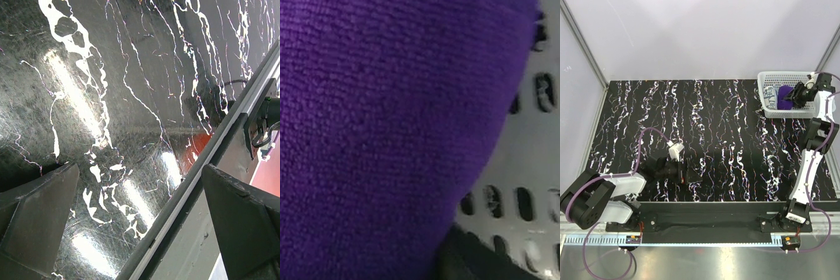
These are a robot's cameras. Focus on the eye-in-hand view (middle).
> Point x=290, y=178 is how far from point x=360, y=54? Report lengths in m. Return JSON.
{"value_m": 0.025}
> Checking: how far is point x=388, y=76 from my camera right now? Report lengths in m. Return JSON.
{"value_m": 0.079}
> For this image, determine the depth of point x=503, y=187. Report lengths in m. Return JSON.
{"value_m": 0.153}
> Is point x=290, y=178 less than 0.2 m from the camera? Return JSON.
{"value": true}
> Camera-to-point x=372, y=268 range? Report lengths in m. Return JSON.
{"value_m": 0.093}
